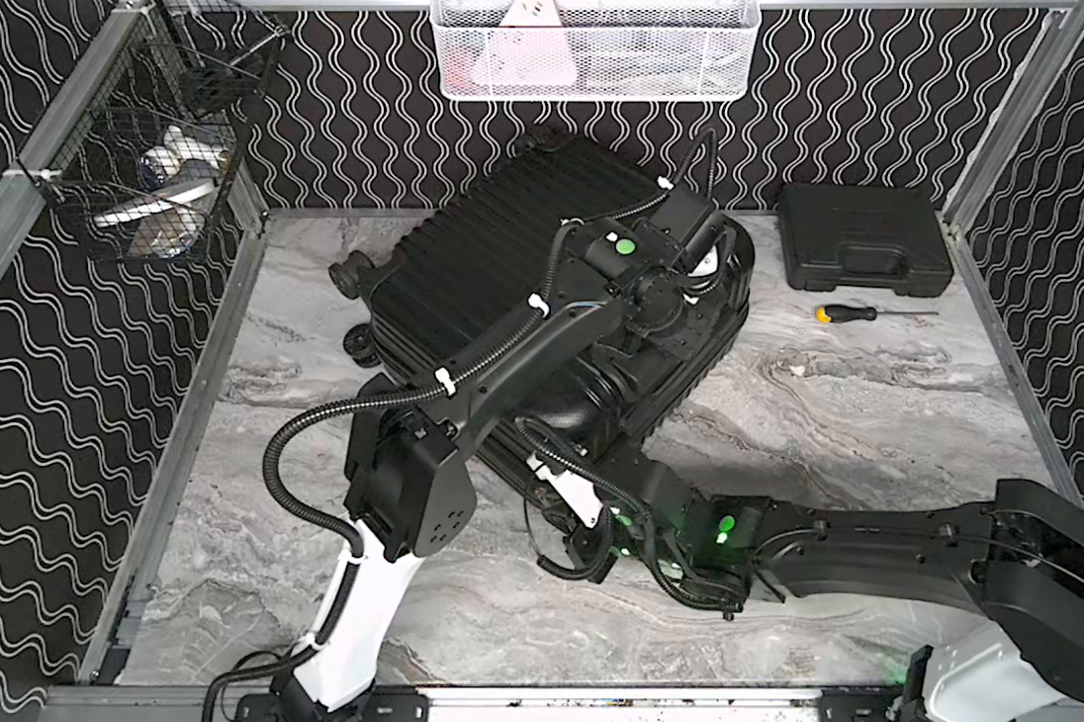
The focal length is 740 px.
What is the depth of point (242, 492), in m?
0.925
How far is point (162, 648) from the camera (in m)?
0.814
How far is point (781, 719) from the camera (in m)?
0.770
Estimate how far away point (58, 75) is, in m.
0.804
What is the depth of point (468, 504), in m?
0.553
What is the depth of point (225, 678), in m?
0.674
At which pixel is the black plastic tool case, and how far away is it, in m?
(878, 237), 1.126 m
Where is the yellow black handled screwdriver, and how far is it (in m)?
(828, 313), 1.077 m
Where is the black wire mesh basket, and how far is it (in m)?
(144, 161), 0.855 m
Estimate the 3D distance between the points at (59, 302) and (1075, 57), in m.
1.289
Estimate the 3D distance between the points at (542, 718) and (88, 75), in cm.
85.3
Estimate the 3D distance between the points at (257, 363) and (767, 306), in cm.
74.6
